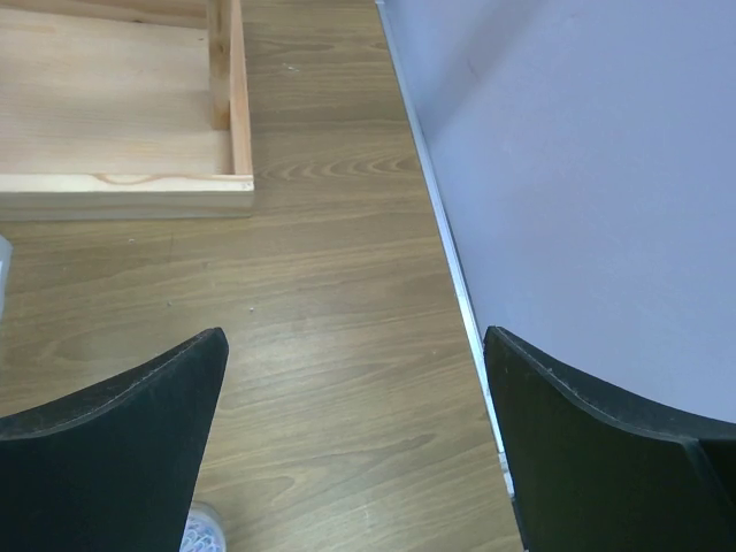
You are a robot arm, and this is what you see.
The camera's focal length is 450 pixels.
[request] From the camera's point of view, is the spot at pixel (35, 92) or the spot at pixel (636, 313) farther away? Answer in a sentence.
[reply] The spot at pixel (35, 92) is the farther one.
[request] Find the difference in distance from the camera, the spot at pixel (183, 68) versus the spot at pixel (114, 331). Answer in a sentence.
[reply] The spot at pixel (183, 68) sits 0.088m further back.
[request] How far is the spot at pixel (59, 530) from me, looking through this camera? Tell me briefly.
[reply] About 0.071m.
[request] Along the viewing direction, how far away is the spot at pixel (4, 377)? Tell me briefly.
[reply] Roughly 0.345m.
[request] From this vantage point, how far off is the spot at pixel (285, 519)? Tell me briefly.
[reply] Roughly 0.370m.
[request] How far is the spot at pixel (59, 530) away from the spot at pixel (285, 519)? Tell me briefly.
[reply] Around 0.338m.
